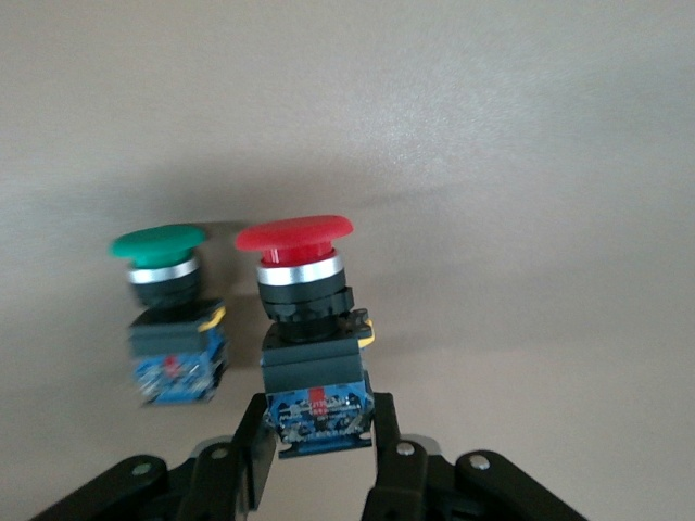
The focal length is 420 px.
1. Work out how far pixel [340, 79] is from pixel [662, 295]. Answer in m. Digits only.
0.199
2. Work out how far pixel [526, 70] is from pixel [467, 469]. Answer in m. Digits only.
0.173
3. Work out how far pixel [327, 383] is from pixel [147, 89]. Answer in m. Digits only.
0.156
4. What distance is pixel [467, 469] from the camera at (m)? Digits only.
0.106
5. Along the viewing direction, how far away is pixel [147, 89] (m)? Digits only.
0.191
